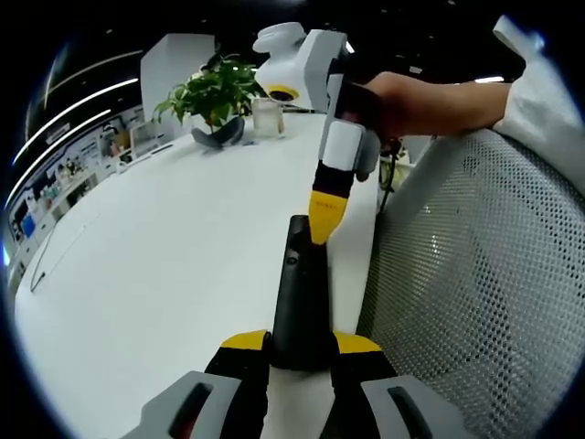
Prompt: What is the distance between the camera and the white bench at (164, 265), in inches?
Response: 6.8 inches.

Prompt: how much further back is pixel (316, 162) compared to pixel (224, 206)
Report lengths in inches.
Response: 5.0 inches.

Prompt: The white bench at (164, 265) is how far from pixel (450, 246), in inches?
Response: 10.6 inches.

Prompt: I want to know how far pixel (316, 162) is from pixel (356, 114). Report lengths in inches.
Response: 11.3 inches.

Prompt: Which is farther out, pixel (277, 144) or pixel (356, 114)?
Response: Pixel (277, 144).

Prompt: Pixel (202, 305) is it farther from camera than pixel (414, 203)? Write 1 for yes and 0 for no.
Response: 0

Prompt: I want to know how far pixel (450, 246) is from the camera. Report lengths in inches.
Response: 4.3 inches.

